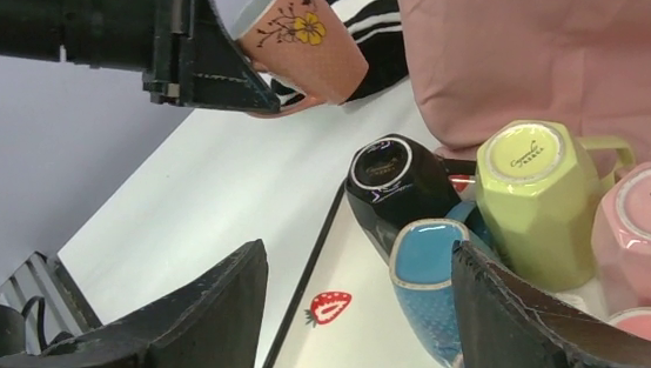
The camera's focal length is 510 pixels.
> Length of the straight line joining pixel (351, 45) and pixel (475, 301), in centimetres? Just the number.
34.2
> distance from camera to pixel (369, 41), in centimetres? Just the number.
57.4
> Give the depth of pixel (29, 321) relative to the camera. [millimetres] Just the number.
664
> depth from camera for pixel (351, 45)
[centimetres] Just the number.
42.5
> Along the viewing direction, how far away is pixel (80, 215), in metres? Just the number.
0.802
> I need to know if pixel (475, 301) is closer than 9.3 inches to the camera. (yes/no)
Yes
